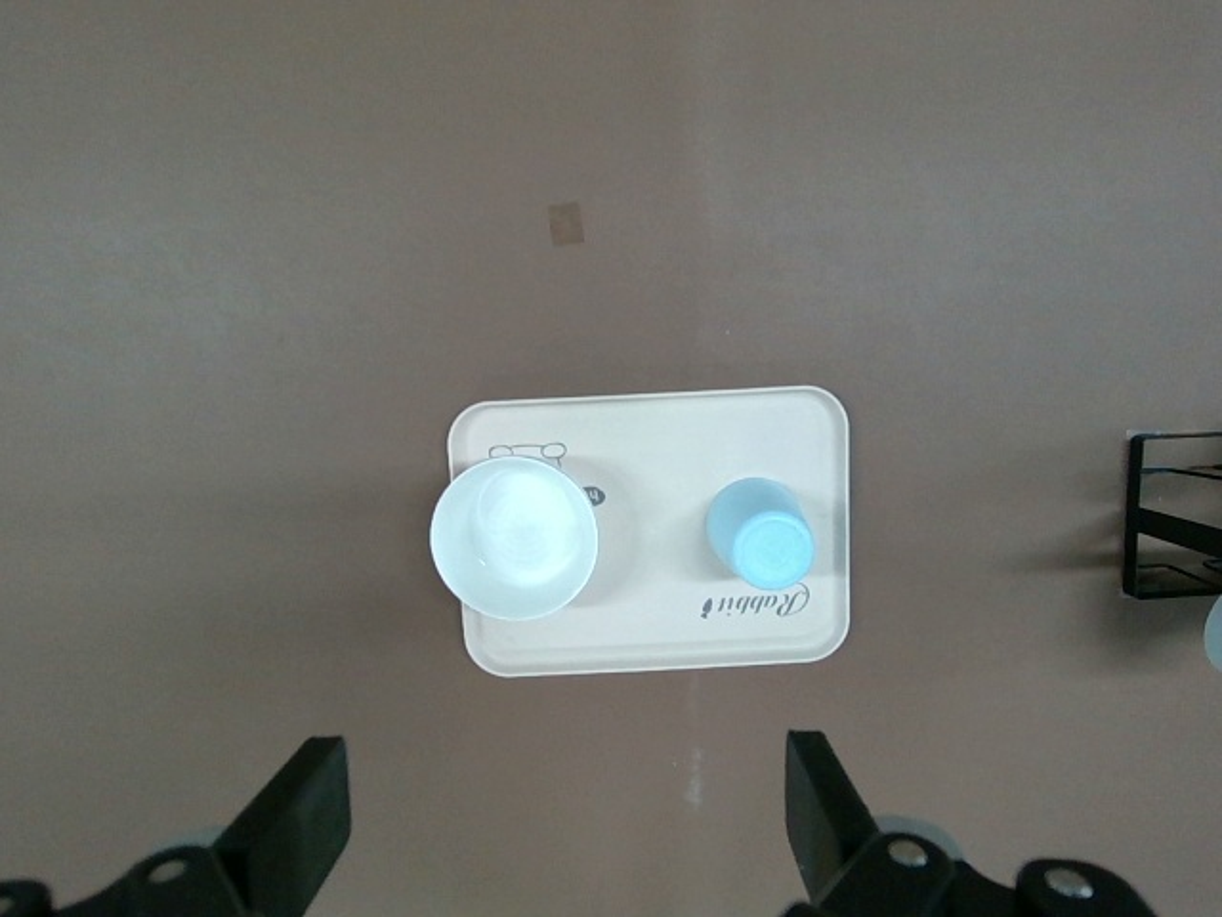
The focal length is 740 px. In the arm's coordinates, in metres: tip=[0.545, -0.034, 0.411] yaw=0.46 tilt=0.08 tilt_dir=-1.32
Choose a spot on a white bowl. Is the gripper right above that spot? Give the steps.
White bowl: at (516, 530)
Going straight down, the gripper lands at: (611, 461)
Error right in the image ≈ -0.074 m
Error up in the image ≈ -0.049 m
Image right, in the arm's axes = (cos(yaw), sin(yaw)) = (cos(0.46), sin(0.46)) = (0.896, 0.444)
Image up, in the arm's axes = (-sin(yaw), cos(yaw)) = (-0.444, 0.896)
Move = error right × image right + error up × image up = -0.074 × (0.896, 0.444) + (-0.049) × (-0.444, 0.896) = (-0.045, -0.077) m
Goal = tip + move = (0.545, -0.034) + (-0.045, -0.077) = (0.500, -0.111) m
Distance to move = √((-0.045)² + (-0.077)²) = 0.089 m
Lined up (within 0.02 m)? 0.089 ≥ 0.02, so no
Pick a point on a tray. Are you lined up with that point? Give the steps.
Tray: at (652, 457)
Going straight down, the gripper lands at: (611, 461)
Error right in the image ≈ 0.031 m
Error up in the image ≈ 0.002 m
Image right, in the arm's axes = (cos(yaw), sin(yaw)) = (cos(0.46), sin(0.46)) = (0.896, 0.444)
Image up, in the arm's axes = (-sin(yaw), cos(yaw)) = (-0.444, 0.896)
Move = error right × image right + error up × image up = 0.031 × (0.896, 0.444) + 0.002 × (-0.444, 0.896) = (0.027, 0.016) m
Goal = tip + move = (0.545, -0.034) + (0.027, 0.016) = (0.572, -0.018) m
Distance to move = √(0.027² + 0.016²) = 0.031 m
Lined up (within 0.02 m)? 0.031 ≥ 0.02, so no
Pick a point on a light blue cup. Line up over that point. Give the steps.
Light blue cup: at (757, 530)
Going straight down, the gripper lands at: (611, 461)
Error right in the image ≈ 0.095 m
Error up in the image ≈ -0.031 m
Image right, in the arm's axes = (cos(yaw), sin(yaw)) = (cos(0.46), sin(0.46)) = (0.896, 0.444)
Image up, in the arm's axes = (-sin(yaw), cos(yaw)) = (-0.444, 0.896)
Move = error right × image right + error up × image up = 0.095 × (0.896, 0.444) + (-0.031) × (-0.444, 0.896) = (0.099, 0.014) m
Goal = tip + move = (0.545, -0.034) + (0.099, 0.014) = (0.644, -0.020) m
Distance to move = √(0.099² + 0.014²) = 0.100 m
Lined up already (within 0.02 m)? 0.100 ≥ 0.02, so no
